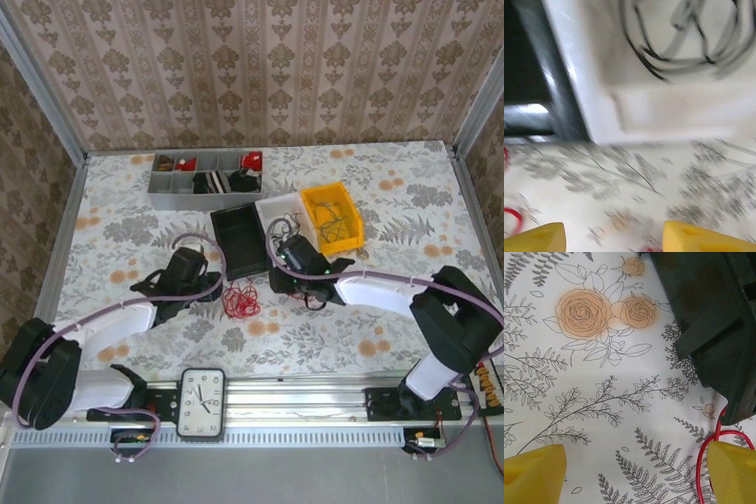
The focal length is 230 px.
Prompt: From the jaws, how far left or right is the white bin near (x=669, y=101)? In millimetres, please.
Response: 23mm to the right

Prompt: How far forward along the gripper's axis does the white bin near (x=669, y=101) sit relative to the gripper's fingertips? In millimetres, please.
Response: ~26mm

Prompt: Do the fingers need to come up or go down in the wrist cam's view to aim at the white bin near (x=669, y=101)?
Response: up

